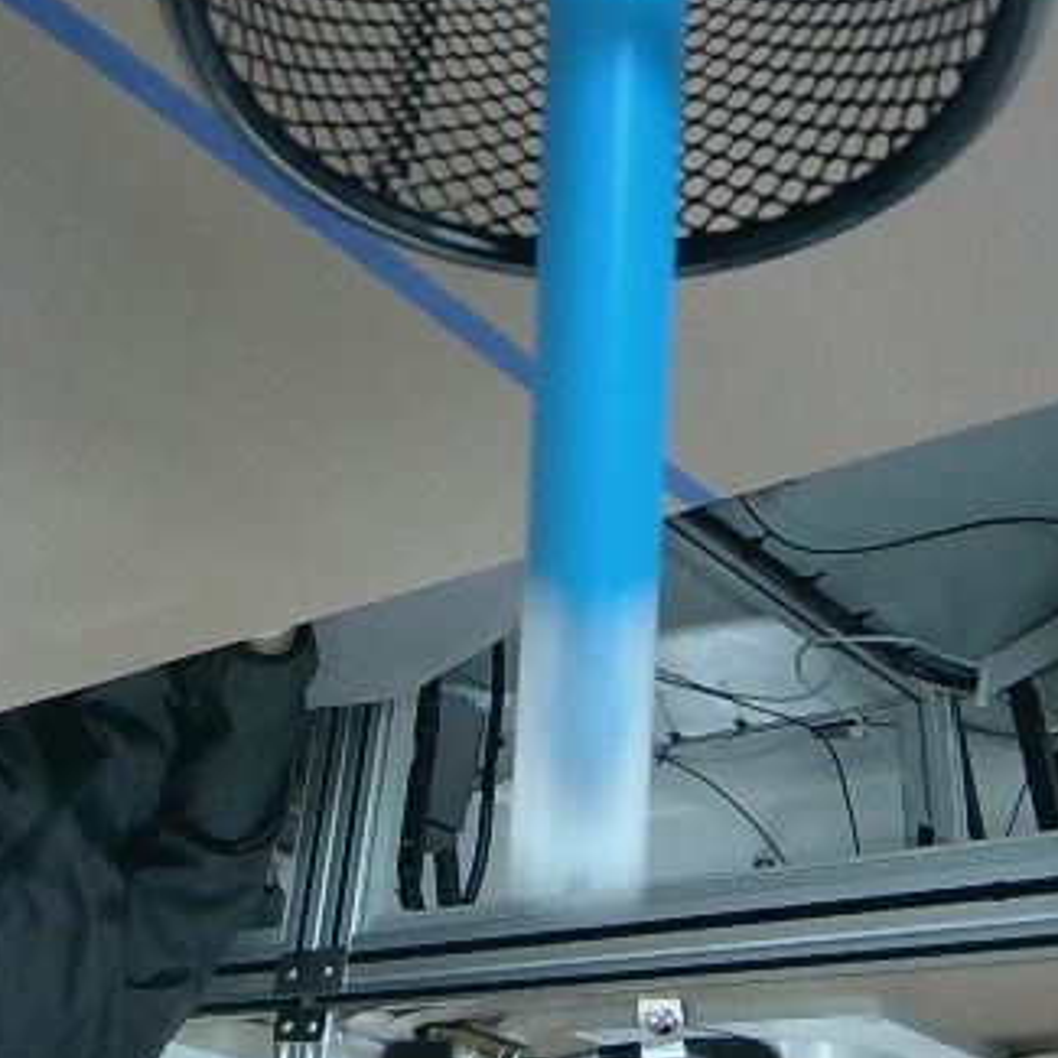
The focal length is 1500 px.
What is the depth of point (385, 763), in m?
1.38
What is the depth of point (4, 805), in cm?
108.5
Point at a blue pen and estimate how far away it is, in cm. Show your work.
Pixel: (600, 284)
Edges: (538, 343), (671, 348)
Apparent size = √((671 - 538)² + (348 - 343)²) = 133 px
True size ≈ 1.2 cm
Distance = focal length × true size / apparent size = 1500 × 1.2 / 133 = 13.5 cm
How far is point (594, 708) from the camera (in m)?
0.13
